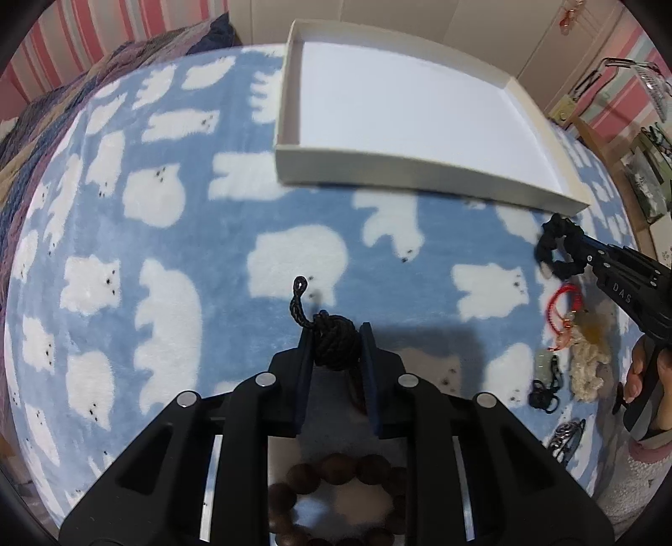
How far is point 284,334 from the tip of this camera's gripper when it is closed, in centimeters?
2.7

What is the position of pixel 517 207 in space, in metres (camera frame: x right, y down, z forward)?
(0.168, -0.056, 0.192)

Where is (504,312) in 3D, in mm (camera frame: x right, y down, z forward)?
(123, 32, 158)

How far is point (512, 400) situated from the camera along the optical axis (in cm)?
13.8

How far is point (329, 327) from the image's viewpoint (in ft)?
0.361

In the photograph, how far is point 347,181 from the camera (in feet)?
0.535

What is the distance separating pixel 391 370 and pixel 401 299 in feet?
0.242

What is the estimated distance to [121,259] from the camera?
128 mm

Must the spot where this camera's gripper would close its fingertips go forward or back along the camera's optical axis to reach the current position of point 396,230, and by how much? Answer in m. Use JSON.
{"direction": "forward", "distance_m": 0.033}

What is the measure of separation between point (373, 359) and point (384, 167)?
0.375ft

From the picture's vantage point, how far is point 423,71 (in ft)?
0.785

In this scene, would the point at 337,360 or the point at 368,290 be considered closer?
the point at 337,360

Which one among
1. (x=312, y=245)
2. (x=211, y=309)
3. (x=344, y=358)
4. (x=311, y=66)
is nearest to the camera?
(x=344, y=358)

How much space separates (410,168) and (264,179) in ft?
0.310

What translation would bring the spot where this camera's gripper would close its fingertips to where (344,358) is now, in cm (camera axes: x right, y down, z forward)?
(0.4, 0.4, -2.4)

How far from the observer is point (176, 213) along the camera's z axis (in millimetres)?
143

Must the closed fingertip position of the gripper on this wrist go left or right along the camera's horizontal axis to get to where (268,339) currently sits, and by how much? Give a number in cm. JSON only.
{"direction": "left", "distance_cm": 3.6}

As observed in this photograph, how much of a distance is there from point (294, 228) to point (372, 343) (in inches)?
3.39

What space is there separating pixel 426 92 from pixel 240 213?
0.235m

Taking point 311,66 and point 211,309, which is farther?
point 311,66

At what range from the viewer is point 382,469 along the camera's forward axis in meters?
0.106

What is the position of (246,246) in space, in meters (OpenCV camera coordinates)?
(-0.052, -0.013, 0.146)

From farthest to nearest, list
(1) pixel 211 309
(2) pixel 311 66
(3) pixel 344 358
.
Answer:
(2) pixel 311 66, (1) pixel 211 309, (3) pixel 344 358

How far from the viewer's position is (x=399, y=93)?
0.213 metres

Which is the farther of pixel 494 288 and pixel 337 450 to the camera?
pixel 494 288

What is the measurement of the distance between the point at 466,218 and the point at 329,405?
6.31 inches

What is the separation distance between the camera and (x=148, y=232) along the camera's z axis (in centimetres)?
13.7
